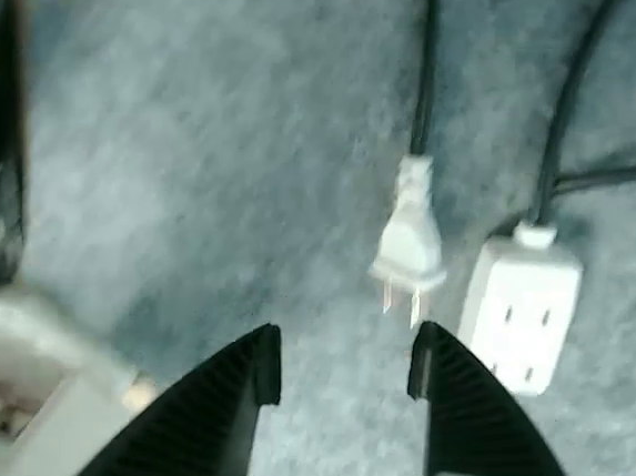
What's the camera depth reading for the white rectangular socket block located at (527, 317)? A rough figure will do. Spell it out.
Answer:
six inches
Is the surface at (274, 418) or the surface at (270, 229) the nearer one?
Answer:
the surface at (270, 229)
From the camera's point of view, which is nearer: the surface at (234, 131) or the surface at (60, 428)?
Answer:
the surface at (234, 131)
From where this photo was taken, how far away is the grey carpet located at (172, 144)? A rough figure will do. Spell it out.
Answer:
six inches
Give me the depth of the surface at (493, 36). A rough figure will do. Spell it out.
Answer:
six inches
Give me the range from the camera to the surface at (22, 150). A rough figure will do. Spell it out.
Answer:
seven inches
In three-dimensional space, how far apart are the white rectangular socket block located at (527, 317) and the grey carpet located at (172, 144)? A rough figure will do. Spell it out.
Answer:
five inches
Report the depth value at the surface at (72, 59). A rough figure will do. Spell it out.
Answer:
six inches
